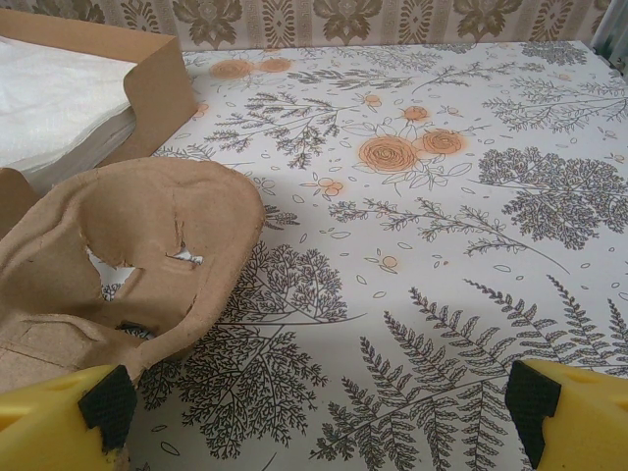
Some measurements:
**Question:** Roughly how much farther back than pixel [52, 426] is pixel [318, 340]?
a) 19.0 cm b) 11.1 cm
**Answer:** b)

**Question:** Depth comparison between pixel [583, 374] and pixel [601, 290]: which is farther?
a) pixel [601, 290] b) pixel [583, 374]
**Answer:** a)

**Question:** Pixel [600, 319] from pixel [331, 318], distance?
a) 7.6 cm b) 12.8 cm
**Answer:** b)

